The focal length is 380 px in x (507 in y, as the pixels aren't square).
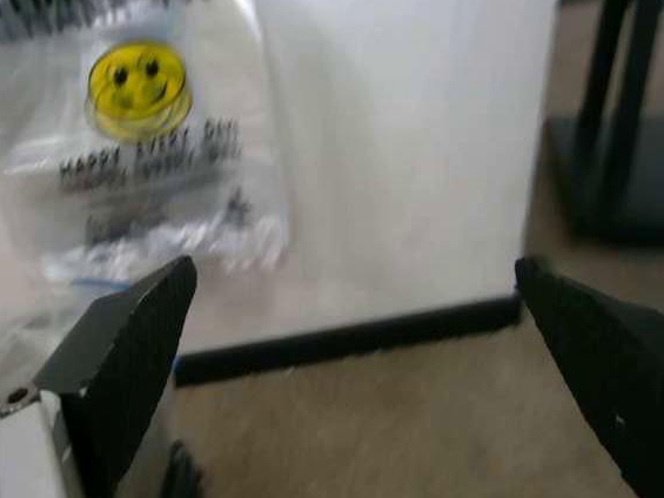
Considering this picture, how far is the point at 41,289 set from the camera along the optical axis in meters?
0.452

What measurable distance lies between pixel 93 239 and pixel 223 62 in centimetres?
23.8

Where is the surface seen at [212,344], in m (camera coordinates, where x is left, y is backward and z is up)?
(0.193, -0.602, -0.115)

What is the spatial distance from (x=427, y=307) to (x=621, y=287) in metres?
0.358

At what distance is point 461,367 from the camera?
60.3cm

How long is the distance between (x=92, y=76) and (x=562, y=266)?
0.788m

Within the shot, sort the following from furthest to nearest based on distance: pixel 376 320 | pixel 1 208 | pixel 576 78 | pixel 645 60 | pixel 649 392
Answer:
pixel 576 78 > pixel 645 60 > pixel 376 320 > pixel 1 208 > pixel 649 392

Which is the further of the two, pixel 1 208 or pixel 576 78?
pixel 576 78

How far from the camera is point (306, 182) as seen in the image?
1.692ft

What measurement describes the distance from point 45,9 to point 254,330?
1.300 feet

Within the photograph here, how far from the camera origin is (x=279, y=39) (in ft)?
1.461

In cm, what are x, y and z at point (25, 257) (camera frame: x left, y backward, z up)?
(37.1, -44.0, -0.8)

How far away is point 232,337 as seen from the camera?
0.600 m

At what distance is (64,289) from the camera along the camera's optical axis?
0.456m

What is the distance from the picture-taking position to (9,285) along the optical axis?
1.719ft

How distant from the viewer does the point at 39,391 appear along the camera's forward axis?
6.4 centimetres

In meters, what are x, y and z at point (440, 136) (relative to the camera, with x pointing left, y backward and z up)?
(-0.142, -0.512, 0.111)

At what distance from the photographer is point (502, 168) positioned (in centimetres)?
53.9

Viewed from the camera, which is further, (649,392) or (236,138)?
(236,138)

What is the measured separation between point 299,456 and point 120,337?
0.497 meters

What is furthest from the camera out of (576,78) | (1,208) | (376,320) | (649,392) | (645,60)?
(576,78)

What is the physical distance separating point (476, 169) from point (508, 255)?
0.425 ft

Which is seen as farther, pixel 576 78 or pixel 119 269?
pixel 576 78
